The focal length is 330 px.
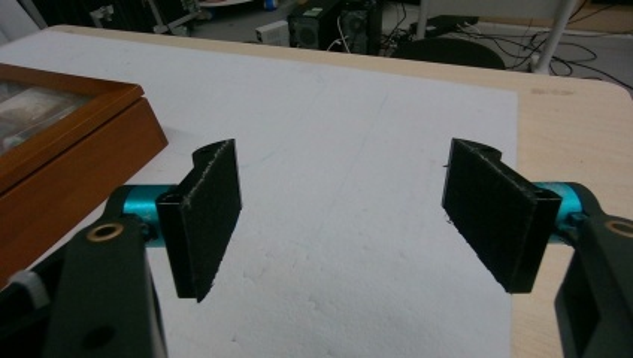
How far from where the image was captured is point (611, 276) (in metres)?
0.058

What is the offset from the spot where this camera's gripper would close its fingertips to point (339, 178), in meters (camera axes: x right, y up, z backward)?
(0.010, 0.007, -0.150)

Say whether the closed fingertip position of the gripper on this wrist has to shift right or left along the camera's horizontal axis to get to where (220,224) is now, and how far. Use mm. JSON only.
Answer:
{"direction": "left", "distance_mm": 36}

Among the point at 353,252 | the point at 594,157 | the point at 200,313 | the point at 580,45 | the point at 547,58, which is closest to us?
the point at 200,313

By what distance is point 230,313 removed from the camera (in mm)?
189

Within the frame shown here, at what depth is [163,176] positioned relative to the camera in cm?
28.1

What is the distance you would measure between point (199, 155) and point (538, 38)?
2424mm

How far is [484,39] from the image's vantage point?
197.4 cm

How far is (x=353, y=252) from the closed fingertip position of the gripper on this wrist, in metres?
0.109

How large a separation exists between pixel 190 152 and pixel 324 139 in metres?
0.126

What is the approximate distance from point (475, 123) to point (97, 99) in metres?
0.327

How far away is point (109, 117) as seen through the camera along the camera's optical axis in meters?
0.251

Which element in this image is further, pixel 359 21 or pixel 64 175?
pixel 359 21

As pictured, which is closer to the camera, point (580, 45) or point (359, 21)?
point (359, 21)

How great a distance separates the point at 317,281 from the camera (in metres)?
0.199

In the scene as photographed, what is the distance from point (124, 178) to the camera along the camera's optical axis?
277 millimetres

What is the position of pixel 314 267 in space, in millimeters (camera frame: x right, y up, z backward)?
(-1, -57, -206)

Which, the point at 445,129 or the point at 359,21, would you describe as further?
the point at 359,21

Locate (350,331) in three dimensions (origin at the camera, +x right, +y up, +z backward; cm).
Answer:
(1.8, -8.4, -17.6)

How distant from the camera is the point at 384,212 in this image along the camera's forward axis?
9.18 inches

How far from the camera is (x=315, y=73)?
1.292ft

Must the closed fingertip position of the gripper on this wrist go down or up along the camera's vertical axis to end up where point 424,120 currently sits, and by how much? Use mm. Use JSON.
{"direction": "up", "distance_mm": 62}

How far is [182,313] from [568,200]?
19.5 centimetres

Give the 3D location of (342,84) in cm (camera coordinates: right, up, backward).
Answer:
(3.0, 10.7, -36.9)

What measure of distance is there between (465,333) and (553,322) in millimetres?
49

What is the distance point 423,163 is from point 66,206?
276 mm

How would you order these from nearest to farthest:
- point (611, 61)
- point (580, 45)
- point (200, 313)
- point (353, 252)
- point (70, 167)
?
point (200, 313)
point (353, 252)
point (70, 167)
point (611, 61)
point (580, 45)
